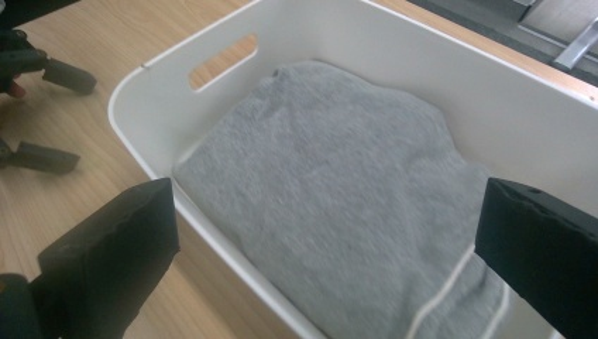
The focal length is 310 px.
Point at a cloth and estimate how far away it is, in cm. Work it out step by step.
Pixel: (326, 174)
Edges: (285, 293), (448, 131)
Apparent span = sqrt((448 - 285)^2 + (293 - 131)^2) = 230 px
Real span ≈ 16.2 cm
Depth = focal length * real span / apparent span = 310 * 16.2 / 230 = 21.8 cm
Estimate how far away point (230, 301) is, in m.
0.211
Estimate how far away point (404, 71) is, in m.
0.250
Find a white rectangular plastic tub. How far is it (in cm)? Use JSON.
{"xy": [523, 125], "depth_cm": 21.2}
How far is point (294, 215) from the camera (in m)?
0.198
